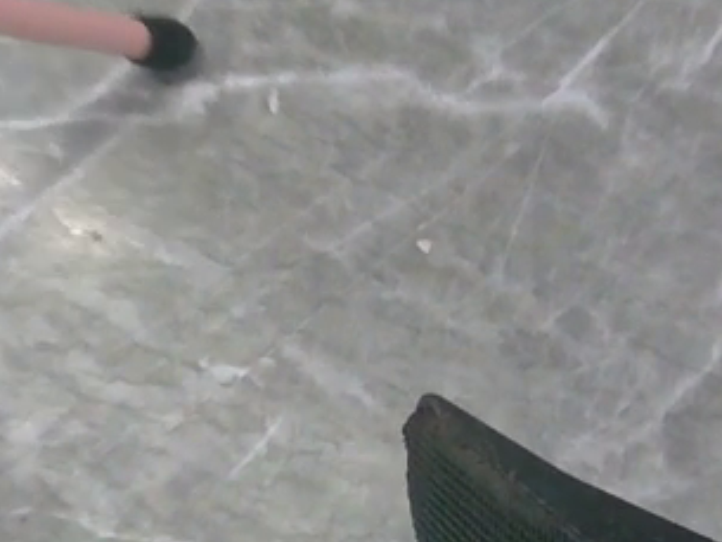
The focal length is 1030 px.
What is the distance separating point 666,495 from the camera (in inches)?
14.93

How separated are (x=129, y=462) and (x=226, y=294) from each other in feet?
0.23

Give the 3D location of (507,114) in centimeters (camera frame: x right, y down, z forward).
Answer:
(5.1, -5.7, 39.3)

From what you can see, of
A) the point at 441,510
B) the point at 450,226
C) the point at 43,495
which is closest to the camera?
the point at 441,510

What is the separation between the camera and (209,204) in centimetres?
38.0

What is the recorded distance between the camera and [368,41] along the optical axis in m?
0.39

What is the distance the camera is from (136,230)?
0.38m

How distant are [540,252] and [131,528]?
17.7 cm

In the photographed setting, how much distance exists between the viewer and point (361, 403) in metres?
0.38

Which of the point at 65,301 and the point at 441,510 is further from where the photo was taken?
the point at 65,301

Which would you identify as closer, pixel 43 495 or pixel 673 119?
pixel 43 495

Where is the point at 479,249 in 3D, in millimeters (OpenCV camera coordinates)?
(40, -8, 386)

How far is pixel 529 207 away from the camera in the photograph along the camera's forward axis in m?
0.39

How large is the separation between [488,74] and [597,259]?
0.08 metres

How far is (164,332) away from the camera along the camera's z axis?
37.2 centimetres

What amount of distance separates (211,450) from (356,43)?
0.16 metres

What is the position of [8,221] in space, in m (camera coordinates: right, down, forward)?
(-0.133, -0.019, 0.372)

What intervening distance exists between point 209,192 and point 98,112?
53mm

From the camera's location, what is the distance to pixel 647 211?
392mm

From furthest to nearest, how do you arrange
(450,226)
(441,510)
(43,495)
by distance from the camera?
(450,226)
(43,495)
(441,510)

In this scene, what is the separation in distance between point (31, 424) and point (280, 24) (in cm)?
17.6

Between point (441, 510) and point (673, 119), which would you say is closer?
point (441, 510)

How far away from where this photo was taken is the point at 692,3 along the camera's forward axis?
1.326 ft
